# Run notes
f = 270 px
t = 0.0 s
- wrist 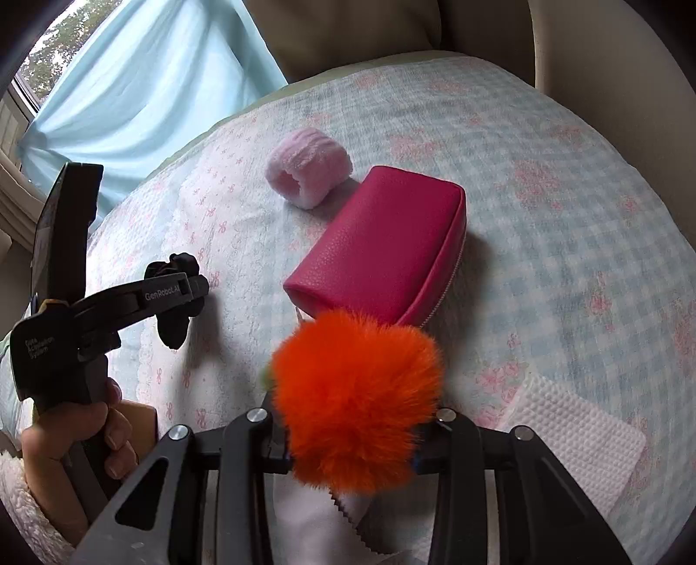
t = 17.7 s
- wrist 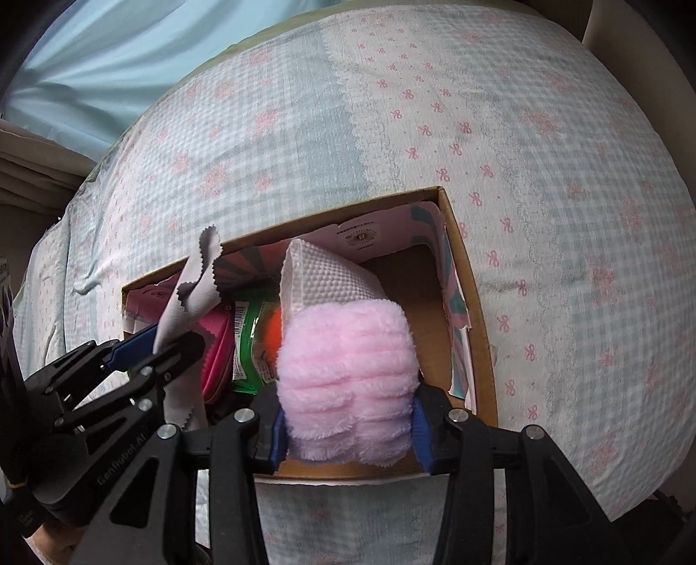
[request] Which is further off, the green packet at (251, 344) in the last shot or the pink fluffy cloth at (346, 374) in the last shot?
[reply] The green packet
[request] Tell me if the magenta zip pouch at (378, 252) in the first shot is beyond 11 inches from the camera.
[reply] No
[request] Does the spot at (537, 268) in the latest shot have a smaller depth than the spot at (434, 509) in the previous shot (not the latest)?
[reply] No
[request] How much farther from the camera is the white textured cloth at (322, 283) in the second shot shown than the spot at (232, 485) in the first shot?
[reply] 4.3 inches
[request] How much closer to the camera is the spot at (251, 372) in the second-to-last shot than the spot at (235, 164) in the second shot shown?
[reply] 5.1 inches
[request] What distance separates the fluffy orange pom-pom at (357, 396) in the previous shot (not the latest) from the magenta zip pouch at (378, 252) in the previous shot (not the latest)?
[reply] About 2.7 inches
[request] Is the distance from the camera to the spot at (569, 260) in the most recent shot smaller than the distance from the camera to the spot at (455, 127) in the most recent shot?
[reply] Yes
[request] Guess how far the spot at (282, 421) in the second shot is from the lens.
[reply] About 3.4 inches
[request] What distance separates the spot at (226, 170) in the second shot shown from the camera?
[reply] About 11.6 inches
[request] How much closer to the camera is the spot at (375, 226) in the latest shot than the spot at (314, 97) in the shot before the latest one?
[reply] 5.7 inches
